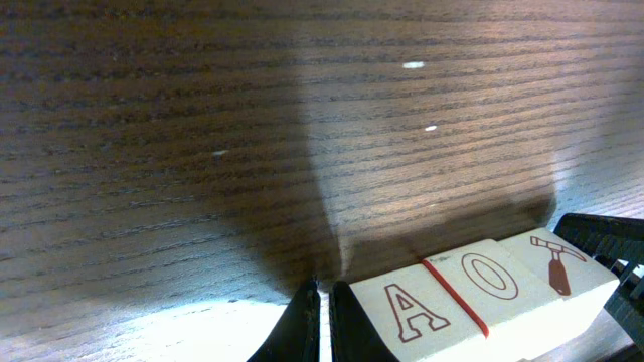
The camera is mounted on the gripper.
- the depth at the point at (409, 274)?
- 102 mm
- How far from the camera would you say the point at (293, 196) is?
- 75 mm
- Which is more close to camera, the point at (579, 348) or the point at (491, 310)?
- the point at (491, 310)
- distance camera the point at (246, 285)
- 84 mm
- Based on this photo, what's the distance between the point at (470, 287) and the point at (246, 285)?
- 64 mm
